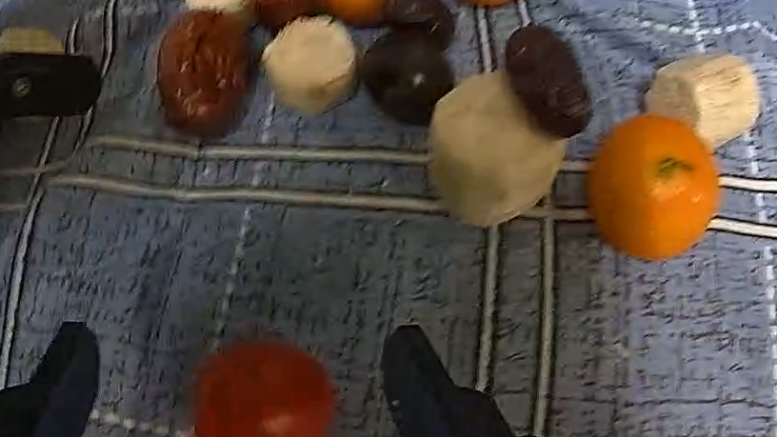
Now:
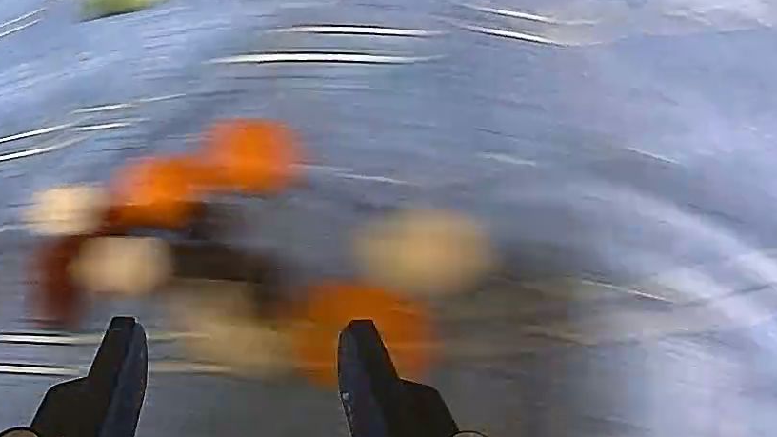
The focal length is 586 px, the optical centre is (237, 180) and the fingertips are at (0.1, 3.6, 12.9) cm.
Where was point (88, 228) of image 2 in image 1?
[237, 4]
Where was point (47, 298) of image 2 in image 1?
[166, 88]
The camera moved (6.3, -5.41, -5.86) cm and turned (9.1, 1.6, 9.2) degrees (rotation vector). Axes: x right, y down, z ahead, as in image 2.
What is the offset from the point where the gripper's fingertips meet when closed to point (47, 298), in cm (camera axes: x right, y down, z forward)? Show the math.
Same point in image 1: (166, 88)
Lens distortion: too large to triangulate
Depth: about 25.9 cm
Right of the camera: about -8.9 cm
Down from the camera: about 5.5 cm
From the fingertips = (right, down, depth) - fingertips = (-8.9, 5.5, 25.9) - (0.1, 3.6, 12.9) = (-9.0, 1.9, 13.0) cm
Between the fingers? no
